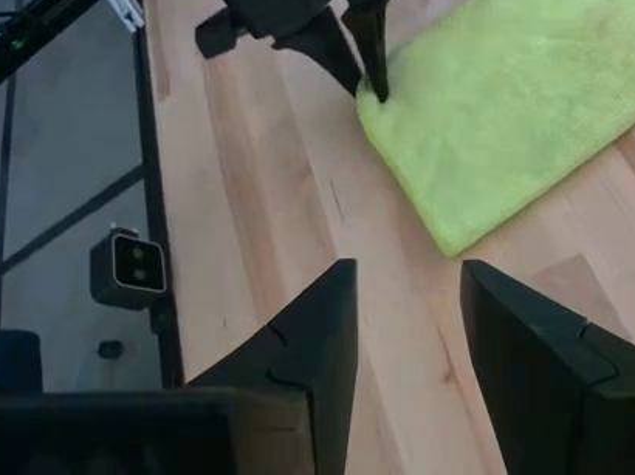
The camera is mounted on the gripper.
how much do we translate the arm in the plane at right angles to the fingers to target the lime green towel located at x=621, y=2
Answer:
It needs 13.8 centimeters right and 5.8 centimeters up.
